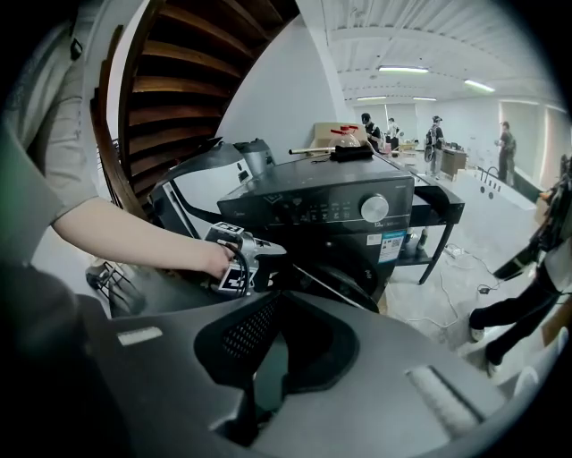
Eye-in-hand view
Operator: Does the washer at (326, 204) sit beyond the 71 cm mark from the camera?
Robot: nope
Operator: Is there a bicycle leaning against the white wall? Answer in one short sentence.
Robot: No, there is no bicycle against the wall.
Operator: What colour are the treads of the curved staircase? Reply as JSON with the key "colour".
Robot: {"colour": "brown"}
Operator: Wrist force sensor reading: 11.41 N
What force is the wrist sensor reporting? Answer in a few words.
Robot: 11.41 N
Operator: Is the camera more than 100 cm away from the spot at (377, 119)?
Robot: yep
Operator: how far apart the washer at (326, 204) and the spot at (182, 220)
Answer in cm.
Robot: approximately 80.8 cm
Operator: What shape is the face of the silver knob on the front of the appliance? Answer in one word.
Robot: Round
